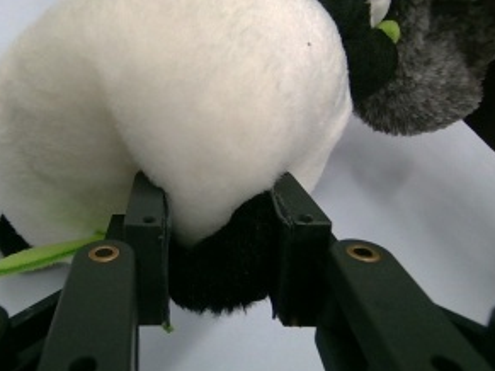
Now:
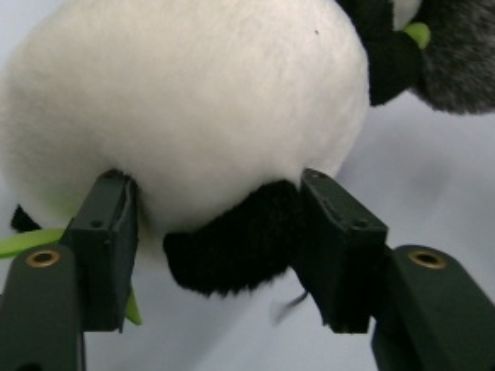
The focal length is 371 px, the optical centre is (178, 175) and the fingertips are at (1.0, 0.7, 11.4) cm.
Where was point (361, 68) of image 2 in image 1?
[343, 79]
